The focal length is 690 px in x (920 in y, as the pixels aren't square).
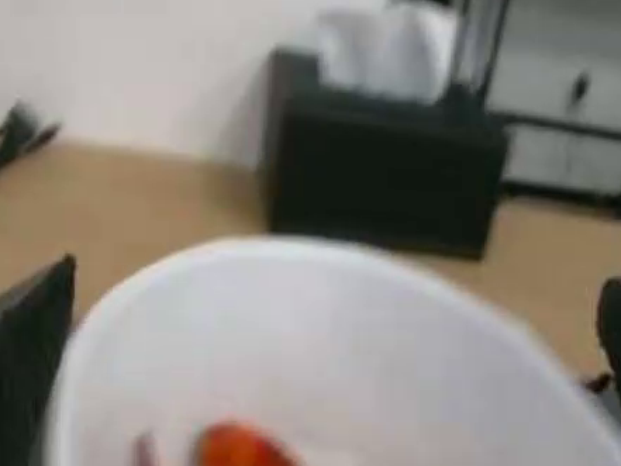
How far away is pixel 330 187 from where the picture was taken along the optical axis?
1.930 feet

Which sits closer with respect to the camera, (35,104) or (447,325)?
(447,325)

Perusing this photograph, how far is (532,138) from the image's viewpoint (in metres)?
3.13

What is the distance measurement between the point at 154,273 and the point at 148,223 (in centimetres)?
26.6

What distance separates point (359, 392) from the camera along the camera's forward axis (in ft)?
1.22

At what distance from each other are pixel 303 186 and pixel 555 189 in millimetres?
2846

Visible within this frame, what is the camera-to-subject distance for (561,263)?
2.167 ft

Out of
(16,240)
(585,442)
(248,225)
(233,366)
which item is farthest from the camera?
(248,225)

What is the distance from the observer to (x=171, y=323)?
32.6 centimetres

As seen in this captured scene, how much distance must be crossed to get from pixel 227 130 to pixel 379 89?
167 millimetres

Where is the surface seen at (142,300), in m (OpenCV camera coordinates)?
(-0.077, 0.023, 0.309)

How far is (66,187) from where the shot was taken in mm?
602

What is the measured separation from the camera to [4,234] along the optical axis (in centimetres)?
52.5

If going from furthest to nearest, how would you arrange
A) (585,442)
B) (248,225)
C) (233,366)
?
(248,225) → (233,366) → (585,442)

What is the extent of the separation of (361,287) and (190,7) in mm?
362

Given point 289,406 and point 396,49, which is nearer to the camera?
point 289,406

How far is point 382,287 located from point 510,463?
95mm

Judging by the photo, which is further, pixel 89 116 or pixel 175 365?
pixel 89 116

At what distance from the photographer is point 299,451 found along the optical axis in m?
0.37

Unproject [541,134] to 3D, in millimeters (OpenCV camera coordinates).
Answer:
(1026, -324, 3123)

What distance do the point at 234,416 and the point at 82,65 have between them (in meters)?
0.40

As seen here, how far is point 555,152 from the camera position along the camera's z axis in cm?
315.9

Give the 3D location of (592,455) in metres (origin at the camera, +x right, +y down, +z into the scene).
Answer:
(0.121, 0.072, 0.293)
